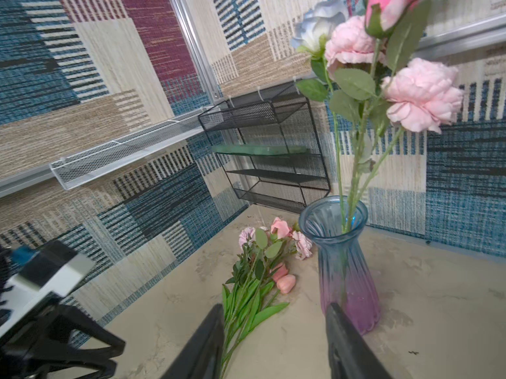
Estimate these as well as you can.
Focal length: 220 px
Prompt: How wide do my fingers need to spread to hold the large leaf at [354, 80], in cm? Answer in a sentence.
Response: The real-world width of the large leaf at [354, 80] is close to 4.0cm.

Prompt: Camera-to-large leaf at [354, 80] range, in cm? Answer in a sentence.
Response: In this image, the depth of the large leaf at [354, 80] is roughly 24.6cm.

